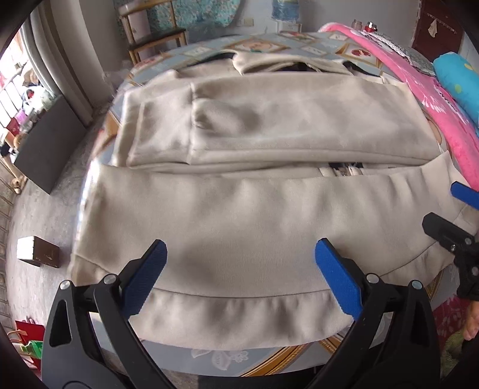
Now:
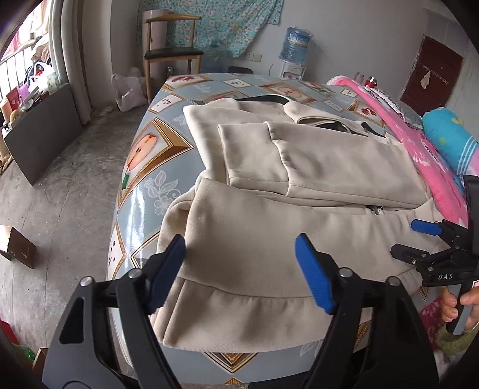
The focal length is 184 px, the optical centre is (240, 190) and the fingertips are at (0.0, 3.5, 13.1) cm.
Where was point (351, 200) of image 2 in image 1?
[292, 157]
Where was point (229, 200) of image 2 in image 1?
[117, 182]
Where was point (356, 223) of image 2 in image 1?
[293, 193]
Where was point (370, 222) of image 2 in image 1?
[323, 190]
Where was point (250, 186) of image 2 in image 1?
[147, 161]
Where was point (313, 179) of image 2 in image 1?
[234, 136]
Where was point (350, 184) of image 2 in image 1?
[295, 135]
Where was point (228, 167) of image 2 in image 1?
[135, 146]
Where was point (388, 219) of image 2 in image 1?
[364, 182]
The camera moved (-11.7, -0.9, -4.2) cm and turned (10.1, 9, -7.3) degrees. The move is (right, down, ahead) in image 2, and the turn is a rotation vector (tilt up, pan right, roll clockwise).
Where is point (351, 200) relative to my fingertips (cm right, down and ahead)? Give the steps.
Match in image 1: (292, 157)
Lens distortion: too large to triangulate
Depth ≈ 19.7 cm
Right of the camera ≈ 13.7 cm
Down from the camera ≈ 1.2 cm
Offset = (right, down, depth) - fingertips = (13.7, 1.2, 19.7) - (0.0, 3.5, 13.1) = (13.7, -2.3, 6.6) cm
Would closing now pinch that exact spot? no
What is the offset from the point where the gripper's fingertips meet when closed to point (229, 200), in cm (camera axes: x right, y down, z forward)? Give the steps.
Match in image 1: (117, 182)
Lens distortion: too large to triangulate
Depth ≈ 15.9 cm
Right of the camera = (x - centre x) · depth / focal length = (229 - 240) · 15.9 / 184 = -1.0 cm
Down from the camera = (y - centre y) · depth / focal length = (200 - 190) · 15.9 / 184 = 0.9 cm
Offset = (right, down, depth) - fingertips = (-1.0, 0.9, 15.9) - (0.0, 3.5, 13.1) = (-1.0, -2.6, 2.8) cm
Would closing now pinch that exact spot? no
